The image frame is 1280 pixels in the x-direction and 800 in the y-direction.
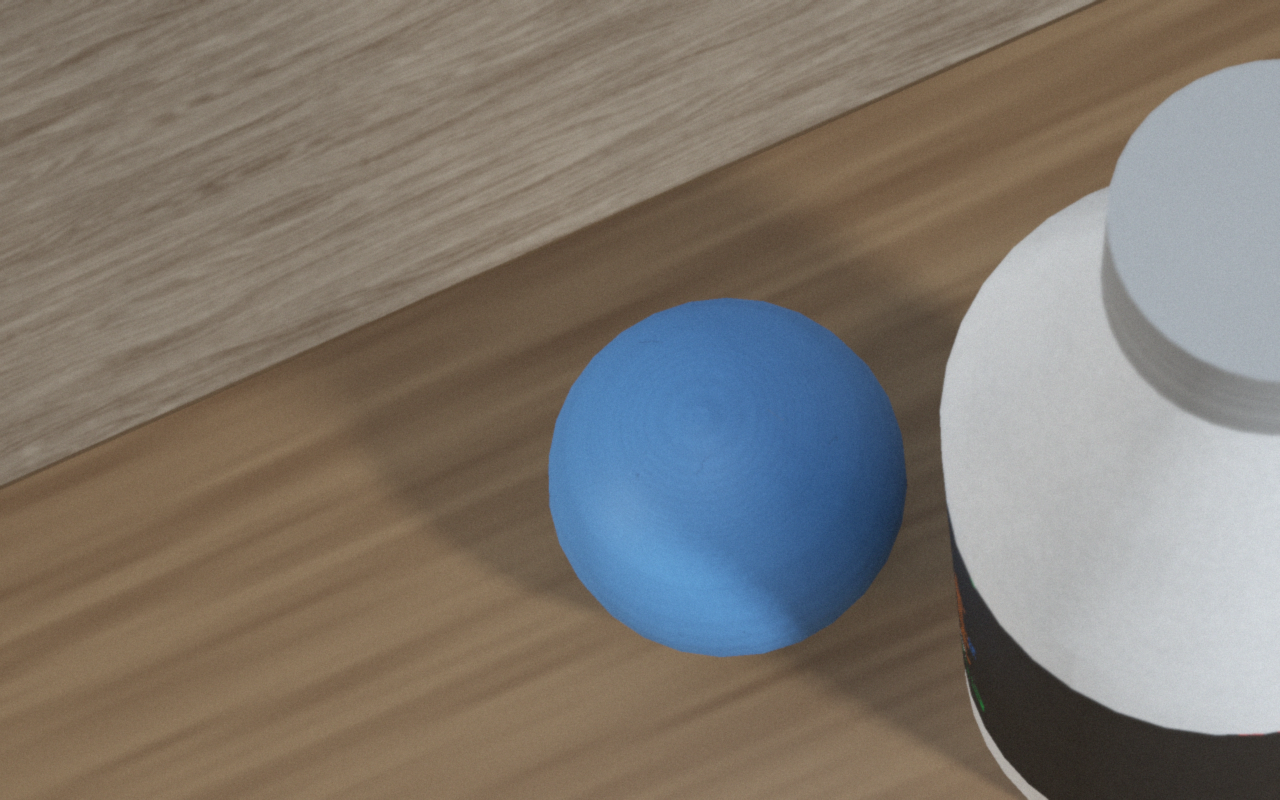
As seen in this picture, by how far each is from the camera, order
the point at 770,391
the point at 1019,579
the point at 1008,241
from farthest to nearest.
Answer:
the point at 1008,241, the point at 770,391, the point at 1019,579

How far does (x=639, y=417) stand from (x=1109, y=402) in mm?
112

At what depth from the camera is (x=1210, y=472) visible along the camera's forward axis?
181 mm

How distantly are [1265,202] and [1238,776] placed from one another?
9.9 cm

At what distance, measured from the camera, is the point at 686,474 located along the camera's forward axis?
283 mm

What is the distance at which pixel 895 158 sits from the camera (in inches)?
14.03

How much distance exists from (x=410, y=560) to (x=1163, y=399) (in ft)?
0.626

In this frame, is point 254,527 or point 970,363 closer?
point 970,363

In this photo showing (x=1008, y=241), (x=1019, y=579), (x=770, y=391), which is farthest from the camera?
(x=1008, y=241)

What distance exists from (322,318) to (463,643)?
1.091 meters

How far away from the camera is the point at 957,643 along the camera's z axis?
32.3 cm

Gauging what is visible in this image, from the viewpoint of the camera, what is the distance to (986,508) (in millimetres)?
207

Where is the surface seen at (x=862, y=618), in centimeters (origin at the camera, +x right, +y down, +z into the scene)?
(3.7, 3.7, 32.8)

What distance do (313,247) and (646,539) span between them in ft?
3.852

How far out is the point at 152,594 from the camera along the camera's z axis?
13.87 inches

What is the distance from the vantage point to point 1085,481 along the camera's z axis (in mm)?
191

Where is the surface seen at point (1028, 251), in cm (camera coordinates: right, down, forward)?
(4.3, -1.6, 21.5)

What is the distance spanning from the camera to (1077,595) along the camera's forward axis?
0.200 metres

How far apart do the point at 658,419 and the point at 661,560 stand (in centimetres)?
2.1

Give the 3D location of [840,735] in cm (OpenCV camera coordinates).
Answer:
(3.3, 5.5, 32.1)

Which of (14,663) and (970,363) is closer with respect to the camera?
(970,363)

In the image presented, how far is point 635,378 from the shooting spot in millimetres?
292

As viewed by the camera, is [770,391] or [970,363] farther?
[770,391]
